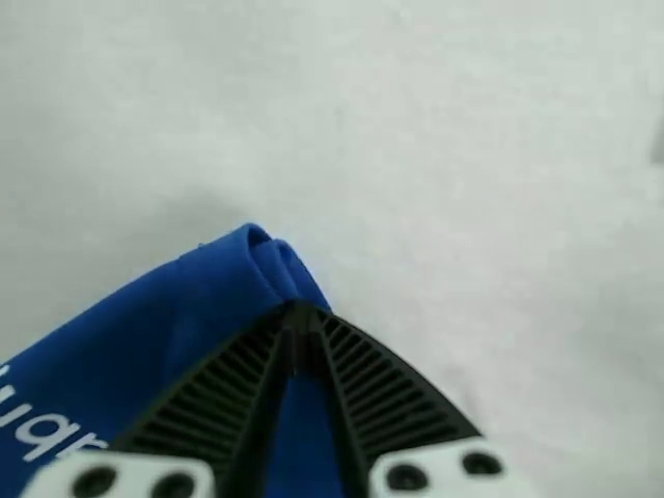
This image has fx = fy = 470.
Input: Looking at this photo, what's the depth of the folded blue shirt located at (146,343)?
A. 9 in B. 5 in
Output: B
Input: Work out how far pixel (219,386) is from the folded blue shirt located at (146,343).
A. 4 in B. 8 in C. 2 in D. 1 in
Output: C
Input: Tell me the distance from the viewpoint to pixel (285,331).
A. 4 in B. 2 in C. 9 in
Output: A
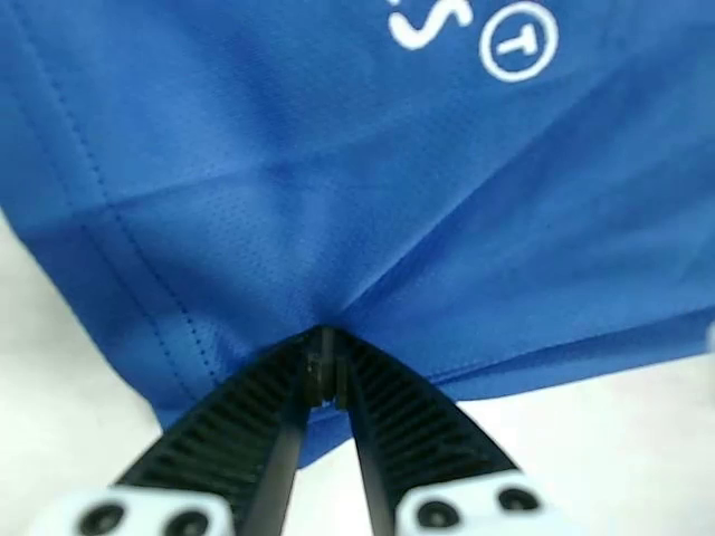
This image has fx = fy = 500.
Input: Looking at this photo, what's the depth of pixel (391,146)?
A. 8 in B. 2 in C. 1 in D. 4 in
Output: D
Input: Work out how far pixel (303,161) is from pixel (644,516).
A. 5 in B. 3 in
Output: A
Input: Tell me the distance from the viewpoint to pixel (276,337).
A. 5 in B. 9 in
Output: A
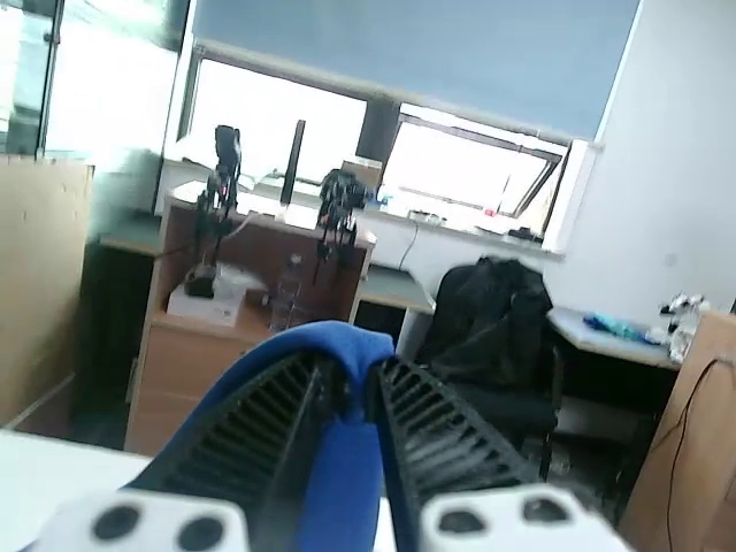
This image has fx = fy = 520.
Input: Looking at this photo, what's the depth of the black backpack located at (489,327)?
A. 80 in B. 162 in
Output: A
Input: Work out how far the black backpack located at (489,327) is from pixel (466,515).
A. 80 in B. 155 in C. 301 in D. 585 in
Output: A
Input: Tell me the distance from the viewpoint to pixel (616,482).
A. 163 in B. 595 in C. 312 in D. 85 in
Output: D
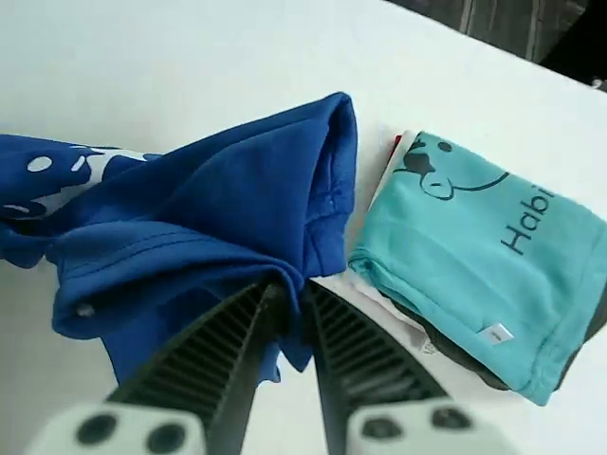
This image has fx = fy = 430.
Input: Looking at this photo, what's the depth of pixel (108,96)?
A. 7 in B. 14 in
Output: B
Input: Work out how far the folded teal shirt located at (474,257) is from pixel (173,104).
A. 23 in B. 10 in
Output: B
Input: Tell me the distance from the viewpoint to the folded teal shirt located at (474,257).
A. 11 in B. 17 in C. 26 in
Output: A
